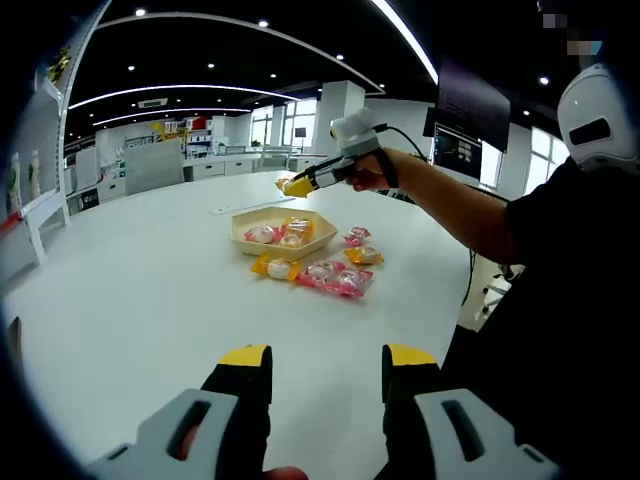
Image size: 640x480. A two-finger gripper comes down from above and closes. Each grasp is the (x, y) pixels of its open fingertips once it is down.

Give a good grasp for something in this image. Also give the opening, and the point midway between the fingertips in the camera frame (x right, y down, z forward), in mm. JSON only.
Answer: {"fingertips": [[341, 259], [388, 259]], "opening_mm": 88, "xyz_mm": [69, 28, 363]}

